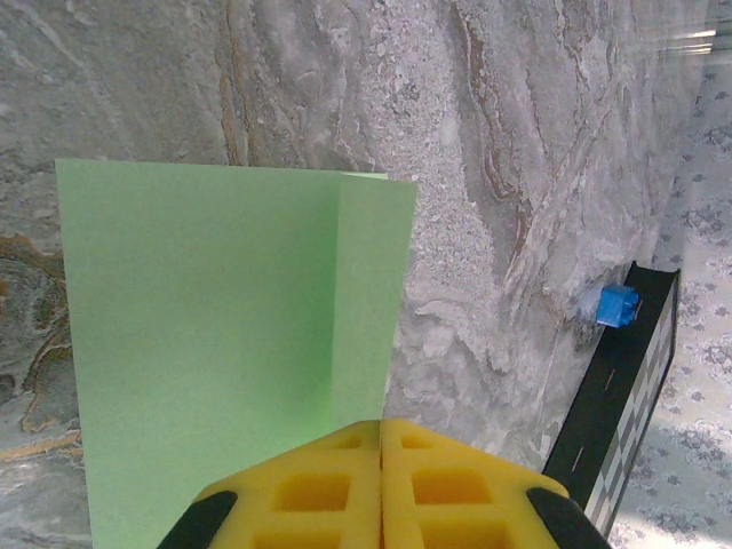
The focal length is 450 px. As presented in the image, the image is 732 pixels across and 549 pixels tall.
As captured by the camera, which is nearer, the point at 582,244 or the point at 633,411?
the point at 582,244

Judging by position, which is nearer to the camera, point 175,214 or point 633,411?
point 175,214

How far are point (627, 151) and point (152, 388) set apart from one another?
39.5 centimetres

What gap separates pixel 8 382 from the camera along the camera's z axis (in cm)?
8.8

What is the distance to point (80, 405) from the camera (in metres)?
0.10

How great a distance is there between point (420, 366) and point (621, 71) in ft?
0.88

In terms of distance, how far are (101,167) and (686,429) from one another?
703mm

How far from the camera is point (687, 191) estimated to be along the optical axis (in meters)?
0.60

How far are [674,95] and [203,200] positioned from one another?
1.706ft

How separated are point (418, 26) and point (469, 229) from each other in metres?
0.09

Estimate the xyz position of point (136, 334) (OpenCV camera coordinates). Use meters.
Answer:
(-0.052, 0.013, 0.098)

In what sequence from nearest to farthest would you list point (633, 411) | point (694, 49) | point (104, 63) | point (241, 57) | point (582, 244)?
point (104, 63), point (241, 57), point (582, 244), point (633, 411), point (694, 49)

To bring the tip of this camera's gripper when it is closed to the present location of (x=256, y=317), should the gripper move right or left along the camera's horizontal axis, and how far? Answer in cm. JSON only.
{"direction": "left", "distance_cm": 3.0}

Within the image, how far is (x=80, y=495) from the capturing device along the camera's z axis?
0.337ft

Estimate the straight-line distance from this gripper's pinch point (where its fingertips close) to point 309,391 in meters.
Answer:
0.04

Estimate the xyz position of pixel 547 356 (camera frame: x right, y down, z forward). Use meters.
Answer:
(0.129, 0.060, 0.329)

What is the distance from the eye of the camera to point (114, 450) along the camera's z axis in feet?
0.34

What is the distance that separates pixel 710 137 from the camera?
591 millimetres

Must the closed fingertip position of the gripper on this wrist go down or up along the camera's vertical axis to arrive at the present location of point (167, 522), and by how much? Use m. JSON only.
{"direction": "down", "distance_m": 0.030}

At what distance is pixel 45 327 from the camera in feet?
0.30

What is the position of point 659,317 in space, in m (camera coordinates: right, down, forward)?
(0.273, 0.040, 0.423)

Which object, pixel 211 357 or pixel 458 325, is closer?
pixel 211 357

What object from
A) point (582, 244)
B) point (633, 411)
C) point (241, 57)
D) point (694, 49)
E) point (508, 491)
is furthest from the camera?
point (694, 49)

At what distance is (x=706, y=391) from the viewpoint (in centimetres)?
56.5

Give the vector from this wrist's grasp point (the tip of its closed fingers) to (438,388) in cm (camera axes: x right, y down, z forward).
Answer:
(3.1, 2.0, 12.4)

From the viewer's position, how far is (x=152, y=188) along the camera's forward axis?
9.3 cm
